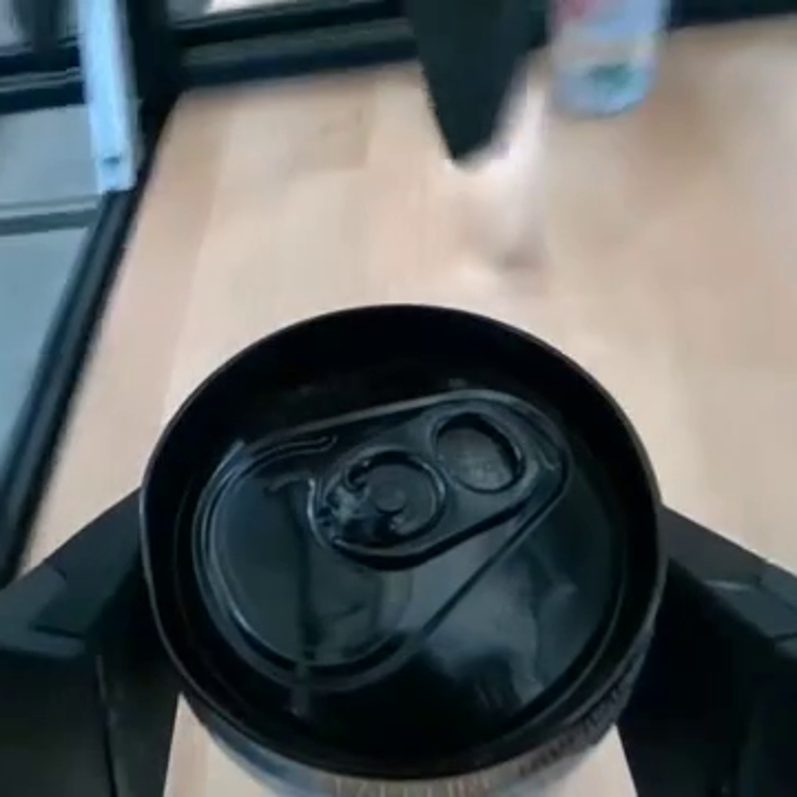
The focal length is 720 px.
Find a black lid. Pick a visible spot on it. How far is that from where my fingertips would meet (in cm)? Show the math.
Where the fingertips would meet: at (381, 523), depth ≈ 10.9 cm
Black lid: at (406, 543), depth ≈ 7.4 cm
Ahead = object depth - fingertip depth = 7.4 - 10.9 = -3.5 cm
Right of the fingertips ≈ -0.1 cm
Down from the fingertips ≈ -0.4 cm
Total distance = sqrt(ahead^2 + right^2 + down^2) = sqrt((-3.5)^2 + (-0.1)^2 + (-0.4)^2) = 3.5 cm
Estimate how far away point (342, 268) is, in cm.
38.3
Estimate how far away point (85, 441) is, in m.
0.347
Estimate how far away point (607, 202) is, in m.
0.376
